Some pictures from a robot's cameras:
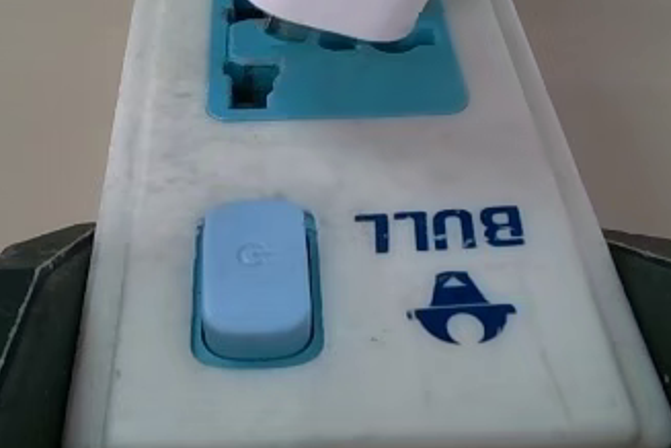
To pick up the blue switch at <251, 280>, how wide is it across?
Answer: 1.2 cm
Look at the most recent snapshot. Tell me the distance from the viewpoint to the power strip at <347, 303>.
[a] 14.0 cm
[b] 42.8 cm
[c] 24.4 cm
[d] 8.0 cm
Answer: [d] 8.0 cm
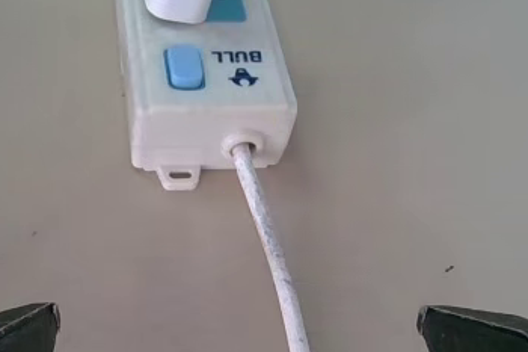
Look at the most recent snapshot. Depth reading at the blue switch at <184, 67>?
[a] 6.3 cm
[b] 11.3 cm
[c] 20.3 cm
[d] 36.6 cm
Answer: [c] 20.3 cm
